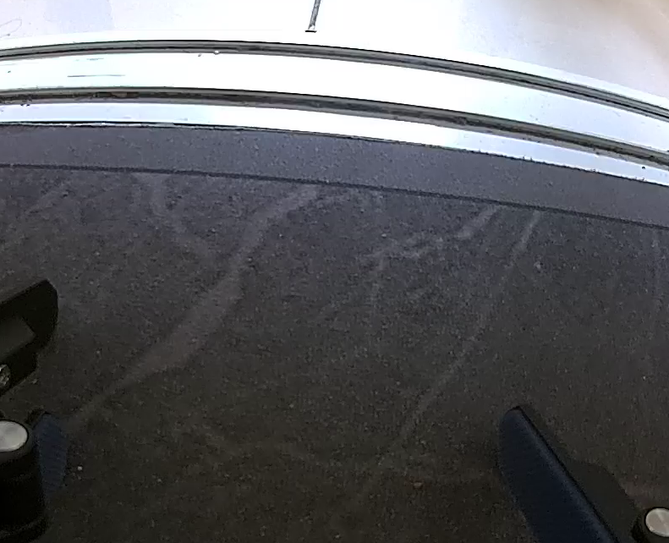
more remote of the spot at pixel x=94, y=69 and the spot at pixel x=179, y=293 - the spot at pixel x=94, y=69
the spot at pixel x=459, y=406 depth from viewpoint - 12 centimeters
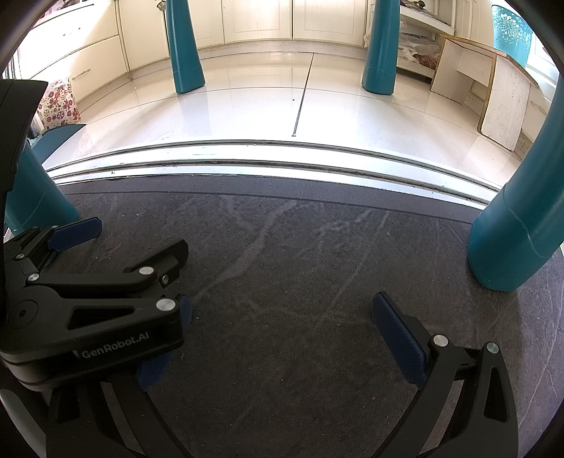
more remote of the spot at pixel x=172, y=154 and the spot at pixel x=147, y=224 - the spot at pixel x=172, y=154
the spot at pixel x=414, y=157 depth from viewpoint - 20 centimeters
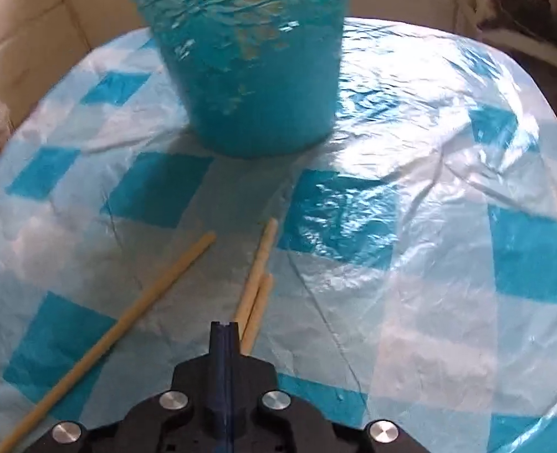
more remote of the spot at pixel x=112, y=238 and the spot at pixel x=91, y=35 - the spot at pixel x=91, y=35
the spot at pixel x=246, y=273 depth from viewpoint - 15 centimeters
